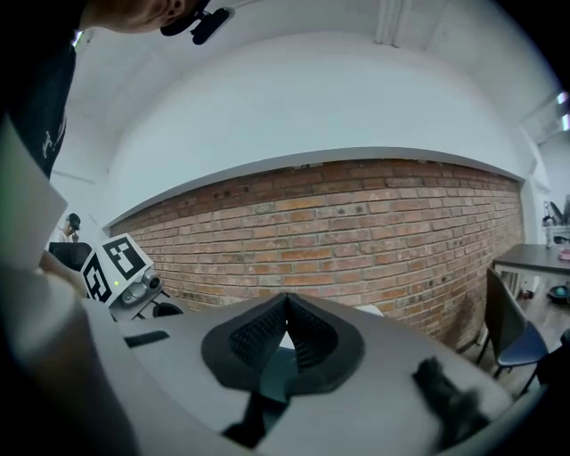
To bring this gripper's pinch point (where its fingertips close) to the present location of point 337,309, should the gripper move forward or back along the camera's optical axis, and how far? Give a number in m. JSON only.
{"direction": "back", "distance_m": 0.033}

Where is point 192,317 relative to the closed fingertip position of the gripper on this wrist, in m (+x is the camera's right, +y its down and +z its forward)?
(-0.042, -0.006, -0.053)

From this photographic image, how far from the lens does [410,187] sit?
53.1cm

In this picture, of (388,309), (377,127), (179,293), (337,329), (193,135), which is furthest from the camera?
(179,293)

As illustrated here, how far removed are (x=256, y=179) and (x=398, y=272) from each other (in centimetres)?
84.5

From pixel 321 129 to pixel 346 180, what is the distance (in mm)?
255

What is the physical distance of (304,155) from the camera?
0.51m

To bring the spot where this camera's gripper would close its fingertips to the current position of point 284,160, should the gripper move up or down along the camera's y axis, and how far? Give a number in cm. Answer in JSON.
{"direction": "up", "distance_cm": 33.8}

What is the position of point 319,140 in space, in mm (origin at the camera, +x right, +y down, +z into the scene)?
(128, -355, 484)

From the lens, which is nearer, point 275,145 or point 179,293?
point 275,145

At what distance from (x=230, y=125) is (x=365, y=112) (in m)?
0.67

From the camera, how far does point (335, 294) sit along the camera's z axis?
1.833 ft

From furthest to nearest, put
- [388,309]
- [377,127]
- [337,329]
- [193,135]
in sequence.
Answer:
[193,135] > [388,309] > [377,127] > [337,329]

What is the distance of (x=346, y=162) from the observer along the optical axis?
59.4 cm

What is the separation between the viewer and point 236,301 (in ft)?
2.10

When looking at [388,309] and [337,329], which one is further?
[388,309]

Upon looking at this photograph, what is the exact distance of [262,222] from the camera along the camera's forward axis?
64.5 cm

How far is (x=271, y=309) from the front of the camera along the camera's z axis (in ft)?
0.26

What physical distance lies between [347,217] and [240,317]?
1.973 ft

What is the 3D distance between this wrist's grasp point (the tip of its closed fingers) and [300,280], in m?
0.52

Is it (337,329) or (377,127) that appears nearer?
(337,329)

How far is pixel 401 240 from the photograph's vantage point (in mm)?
525

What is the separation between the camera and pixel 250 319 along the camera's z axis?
0.06m

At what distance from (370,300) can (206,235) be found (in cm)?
92.3

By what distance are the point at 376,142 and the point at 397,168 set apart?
23.2 cm

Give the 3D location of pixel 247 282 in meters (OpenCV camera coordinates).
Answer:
(-0.205, 0.279, 0.635)

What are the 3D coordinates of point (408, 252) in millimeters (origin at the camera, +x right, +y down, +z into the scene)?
(580, 120, 514)
